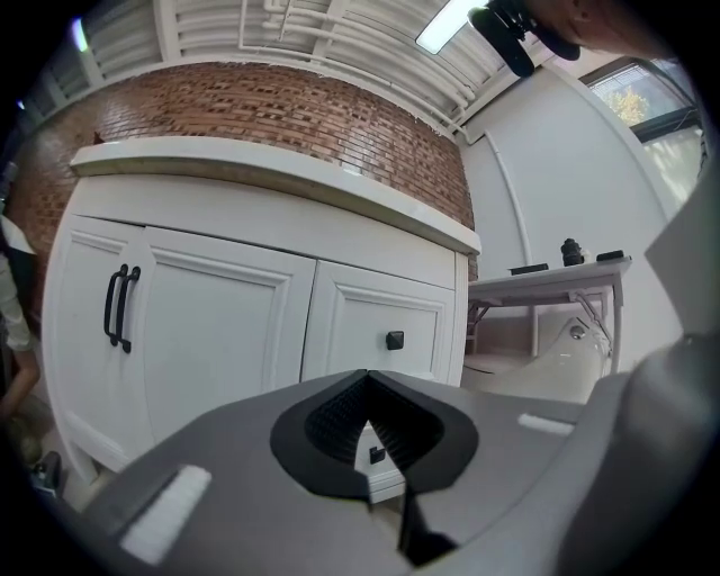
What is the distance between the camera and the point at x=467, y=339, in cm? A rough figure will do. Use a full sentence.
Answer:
From the lens, the point at x=467, y=339 is about 95 cm away.
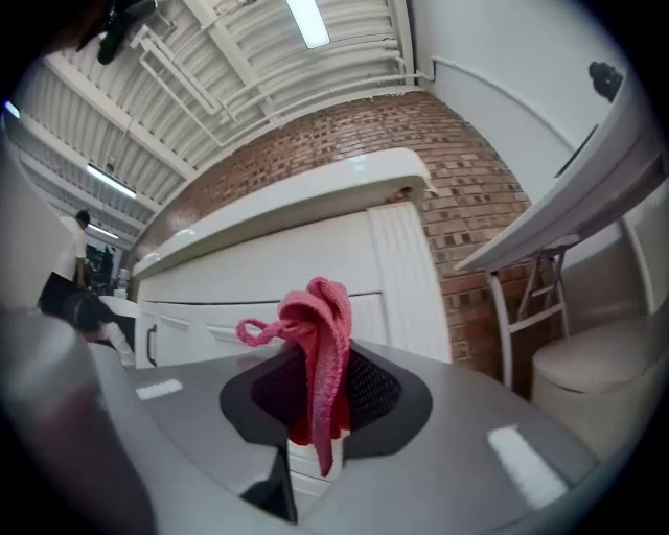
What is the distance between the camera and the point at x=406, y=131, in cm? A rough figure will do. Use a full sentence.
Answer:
From the lens, the point at x=406, y=131 is about 80 cm away.
